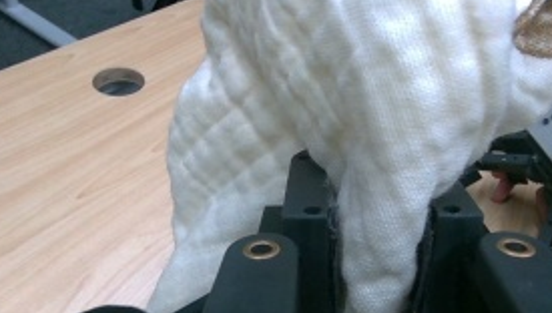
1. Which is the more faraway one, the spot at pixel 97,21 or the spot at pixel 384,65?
the spot at pixel 97,21
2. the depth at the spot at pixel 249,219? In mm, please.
approx. 121 mm
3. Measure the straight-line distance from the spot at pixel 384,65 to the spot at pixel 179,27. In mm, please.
approx. 537 mm
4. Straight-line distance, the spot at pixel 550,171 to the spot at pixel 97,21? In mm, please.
approx. 1717 mm
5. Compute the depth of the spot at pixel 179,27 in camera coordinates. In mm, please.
approx. 573 mm
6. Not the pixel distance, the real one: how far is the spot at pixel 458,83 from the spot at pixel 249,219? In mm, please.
approx. 70 mm
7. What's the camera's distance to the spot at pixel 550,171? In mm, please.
approx. 298 mm
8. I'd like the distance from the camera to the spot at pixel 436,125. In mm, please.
approx. 73 mm
